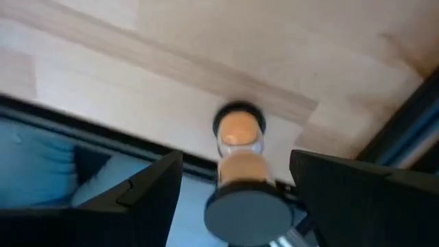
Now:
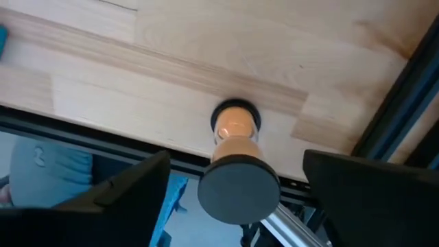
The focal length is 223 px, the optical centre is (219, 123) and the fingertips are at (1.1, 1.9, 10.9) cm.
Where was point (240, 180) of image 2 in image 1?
[252, 207]
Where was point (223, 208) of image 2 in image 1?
[233, 231]
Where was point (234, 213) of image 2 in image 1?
[244, 236]
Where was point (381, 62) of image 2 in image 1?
[396, 78]
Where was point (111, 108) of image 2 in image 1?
[102, 99]
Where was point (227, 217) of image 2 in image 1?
[234, 239]
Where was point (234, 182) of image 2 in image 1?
[246, 209]
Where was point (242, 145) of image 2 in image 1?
[251, 164]
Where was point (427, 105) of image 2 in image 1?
[438, 126]
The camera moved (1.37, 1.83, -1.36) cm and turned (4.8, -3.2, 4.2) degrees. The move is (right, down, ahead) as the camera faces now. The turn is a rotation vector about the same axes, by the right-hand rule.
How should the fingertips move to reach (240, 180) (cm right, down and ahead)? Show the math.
Same point in image 1: (252, 207)
Lens distortion: small
Corrected for the turn = (252, 207) rotated by (-4.8, 3.2, -4.2) degrees = (273, 227)
Parallax in y = 227 - 180 = 47 px
Pixels from centre = 227 - 123 = 104 px
Depth = (focal length * move down - pixels from centre * move ahead) / parallax = (223 * 1.83 - 104 * (-1.36)) / 47 = (408.09 - (-141.44)) / 47 = 549.53 / 47 = 11.7 cm
Right of the camera = (x - centre x) * depth / focal length = (240 - 219) * 11.7 / 223 = 1.1 cm
Down from the camera = (y - centre y) * depth / focal length = (180 - 123) * 11.7 / 223 = 3.0 cm
From the fingertips = (right, down, depth) - fingertips = (1.1, 3.0, 11.7) - (1.1, 1.9, 10.9) = (0.0, 1.1, 0.8) cm
Between the fingers? maybe
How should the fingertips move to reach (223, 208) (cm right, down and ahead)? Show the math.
Same point in image 1: (233, 231)
Lens distortion: small
Corrected for the turn = (233, 231) rotated by (-4.8, 3.2, -4.2) degrees = (256, 254)
Parallax in y = 254 - 208 = 46 px
Pixels from centre = 254 - 123 = 131 px
Depth = (focal length * move down - pixels from centre * move ahead) / parallax = (223 * 1.83 - 131 * (-1.36)) / 46 = (408.09 - (-178.16)) / 46 = 586.25 / 46 = 12.7 cm
Right of the camera = (x - centre x) * depth / focal length = (223 - 219) * 12.7 / 223 = 0.2 cm
Down from the camera = (y - centre y) * depth / focal length = (208 - 123) * 12.7 / 223 = 4.8 cm
From the fingertips = (right, down, depth) - fingertips = (0.2, 4.8, 12.7) - (1.1, 1.9, 10.9) = (-0.9, 2.9, 1.8) cm
Between the fingers? no
